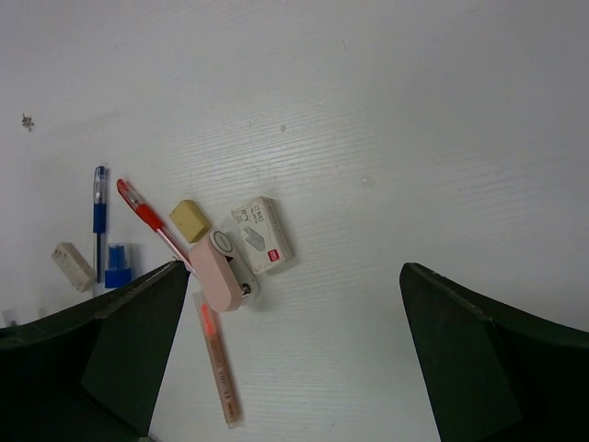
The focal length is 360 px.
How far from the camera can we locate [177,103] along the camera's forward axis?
0.326m

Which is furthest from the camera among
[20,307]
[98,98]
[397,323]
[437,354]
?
[20,307]

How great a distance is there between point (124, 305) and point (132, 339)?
0.011m

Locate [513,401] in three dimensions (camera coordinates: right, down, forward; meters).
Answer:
(0.045, 0.036, 0.072)

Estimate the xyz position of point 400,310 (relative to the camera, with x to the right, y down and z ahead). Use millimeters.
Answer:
(79, 66, 261)

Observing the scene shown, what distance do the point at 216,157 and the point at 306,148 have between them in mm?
81

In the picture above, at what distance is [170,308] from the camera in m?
0.132

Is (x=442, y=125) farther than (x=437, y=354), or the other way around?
(x=442, y=125)

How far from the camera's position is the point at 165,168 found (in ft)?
1.087

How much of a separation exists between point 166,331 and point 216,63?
254 millimetres

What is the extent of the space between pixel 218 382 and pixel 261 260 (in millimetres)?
115

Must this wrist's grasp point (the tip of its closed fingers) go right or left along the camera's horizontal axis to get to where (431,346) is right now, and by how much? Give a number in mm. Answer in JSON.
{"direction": "right", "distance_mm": 45}

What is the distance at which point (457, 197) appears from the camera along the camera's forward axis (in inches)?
9.74

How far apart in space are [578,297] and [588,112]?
0.115m

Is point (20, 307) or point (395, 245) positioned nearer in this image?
point (395, 245)

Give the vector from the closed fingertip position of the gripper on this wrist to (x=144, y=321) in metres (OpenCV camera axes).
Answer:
(-0.045, 0.010, -0.040)

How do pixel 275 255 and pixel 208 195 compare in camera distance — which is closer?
pixel 275 255

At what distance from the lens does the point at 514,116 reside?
0.771 feet

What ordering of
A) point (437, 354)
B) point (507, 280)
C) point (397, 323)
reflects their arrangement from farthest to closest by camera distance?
point (397, 323)
point (507, 280)
point (437, 354)

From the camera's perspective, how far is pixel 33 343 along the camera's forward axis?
6.6cm

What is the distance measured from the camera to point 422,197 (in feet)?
0.838

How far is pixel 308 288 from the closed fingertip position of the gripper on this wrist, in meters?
0.141

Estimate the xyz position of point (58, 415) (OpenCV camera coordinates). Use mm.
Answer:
(-46, 39, 71)

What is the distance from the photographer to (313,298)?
28.4 cm

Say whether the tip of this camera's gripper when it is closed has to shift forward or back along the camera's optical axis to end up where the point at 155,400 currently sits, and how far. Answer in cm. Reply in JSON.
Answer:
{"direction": "back", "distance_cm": 3.0}

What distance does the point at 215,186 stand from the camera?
31.3 cm

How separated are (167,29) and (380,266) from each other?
28.3cm
